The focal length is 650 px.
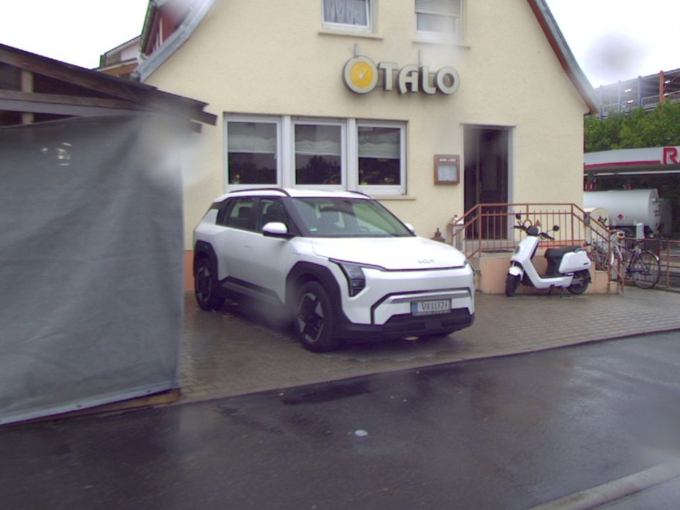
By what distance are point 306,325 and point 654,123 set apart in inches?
2173

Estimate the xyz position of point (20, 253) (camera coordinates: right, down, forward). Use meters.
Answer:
(-1.99, -0.01, 4.06)

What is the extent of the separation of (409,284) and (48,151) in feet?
11.0

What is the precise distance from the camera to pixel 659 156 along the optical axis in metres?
35.2

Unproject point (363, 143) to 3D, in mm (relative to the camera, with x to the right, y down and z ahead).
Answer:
(436, -1942, 11677)

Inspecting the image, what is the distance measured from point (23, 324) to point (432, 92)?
8979 mm

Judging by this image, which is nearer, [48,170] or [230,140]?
[48,170]

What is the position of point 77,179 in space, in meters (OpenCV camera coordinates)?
(-1.71, -0.48, 4.22)

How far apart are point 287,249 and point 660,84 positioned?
7105cm

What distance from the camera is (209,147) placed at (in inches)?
407

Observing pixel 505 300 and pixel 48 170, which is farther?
pixel 505 300

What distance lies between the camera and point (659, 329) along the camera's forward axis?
26.3ft

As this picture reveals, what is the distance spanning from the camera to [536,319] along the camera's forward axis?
836 centimetres

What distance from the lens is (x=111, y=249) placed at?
4326 mm

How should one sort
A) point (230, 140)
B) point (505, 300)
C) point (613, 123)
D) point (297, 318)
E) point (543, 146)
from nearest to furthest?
point (297, 318) → point (505, 300) → point (230, 140) → point (543, 146) → point (613, 123)

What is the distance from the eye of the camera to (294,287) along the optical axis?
6.66 meters

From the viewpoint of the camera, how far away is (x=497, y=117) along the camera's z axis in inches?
479

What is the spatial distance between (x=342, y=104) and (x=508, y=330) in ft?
17.1

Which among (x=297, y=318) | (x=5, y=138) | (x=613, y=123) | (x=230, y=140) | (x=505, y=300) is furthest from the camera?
(x=613, y=123)

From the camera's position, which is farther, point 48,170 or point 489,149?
point 489,149

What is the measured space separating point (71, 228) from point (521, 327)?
5.32 m

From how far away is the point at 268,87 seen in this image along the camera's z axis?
10629 mm

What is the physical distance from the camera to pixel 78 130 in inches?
165
